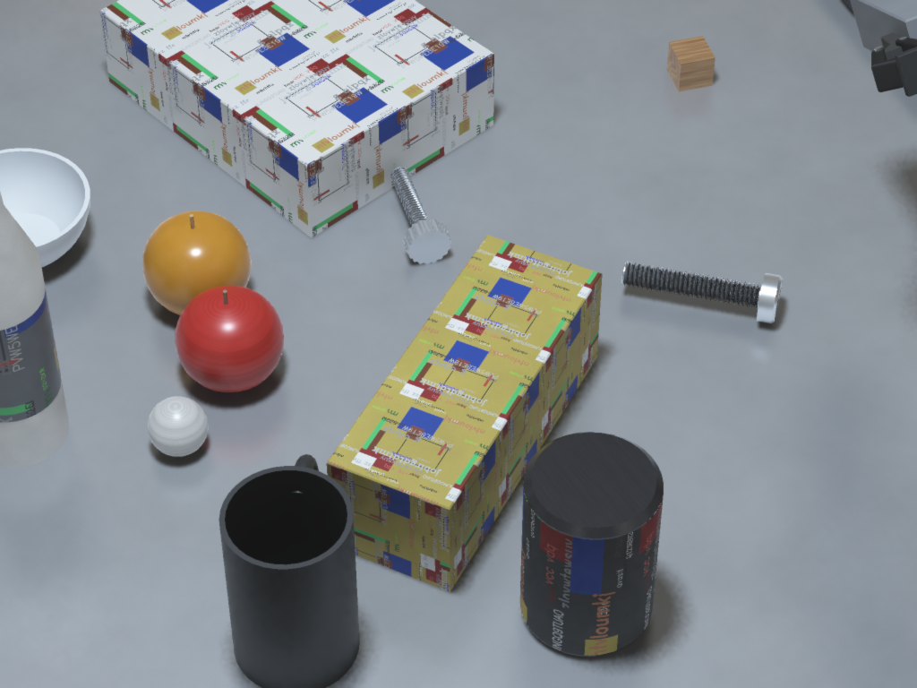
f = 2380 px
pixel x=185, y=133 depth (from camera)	1.6 m
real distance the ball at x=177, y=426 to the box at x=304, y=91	0.3 m
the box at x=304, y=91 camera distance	1.5 m
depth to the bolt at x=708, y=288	1.5 m
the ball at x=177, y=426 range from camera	1.4 m
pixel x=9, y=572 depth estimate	1.3 m
